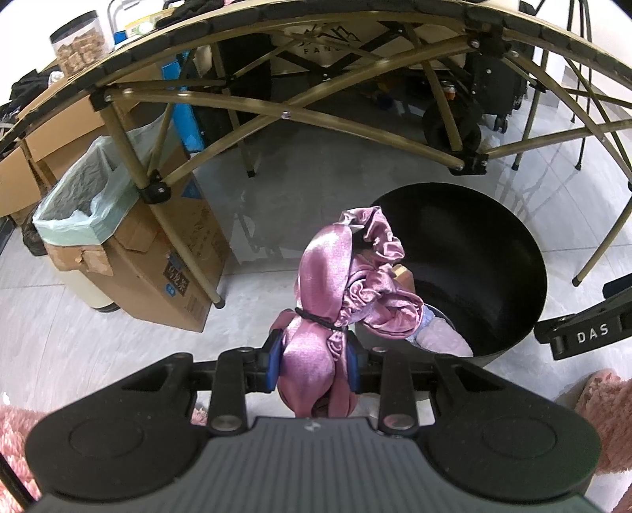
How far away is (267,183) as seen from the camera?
2.635 feet

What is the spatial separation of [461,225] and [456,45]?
238 millimetres

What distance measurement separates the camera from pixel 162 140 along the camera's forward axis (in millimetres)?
370

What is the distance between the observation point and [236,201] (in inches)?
30.48

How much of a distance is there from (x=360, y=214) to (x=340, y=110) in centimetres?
105.9

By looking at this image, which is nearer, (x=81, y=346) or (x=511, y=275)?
(x=511, y=275)

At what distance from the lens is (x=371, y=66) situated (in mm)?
224

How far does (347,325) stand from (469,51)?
0.873 feet

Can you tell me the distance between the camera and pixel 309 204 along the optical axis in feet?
2.409

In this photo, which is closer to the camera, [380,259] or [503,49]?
[380,259]

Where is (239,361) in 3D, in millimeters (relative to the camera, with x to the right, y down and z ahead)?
(-24, 32, 90)

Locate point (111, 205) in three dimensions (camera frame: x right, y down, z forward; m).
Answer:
(-0.255, -0.074, 0.302)

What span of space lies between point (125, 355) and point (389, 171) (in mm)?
820

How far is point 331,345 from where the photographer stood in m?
0.126

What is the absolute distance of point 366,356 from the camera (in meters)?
0.103

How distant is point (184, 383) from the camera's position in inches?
3.01

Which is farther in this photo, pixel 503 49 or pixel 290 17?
pixel 503 49

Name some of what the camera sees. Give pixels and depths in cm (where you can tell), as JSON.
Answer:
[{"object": "green bag", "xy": [79, 205]}, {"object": "shiny pink satin cloth", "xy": [328, 268], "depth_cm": 12.5}, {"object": "round black bin", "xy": [494, 237], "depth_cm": 32.9}, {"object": "cardboard box", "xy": [174, 245], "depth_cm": 42.2}]
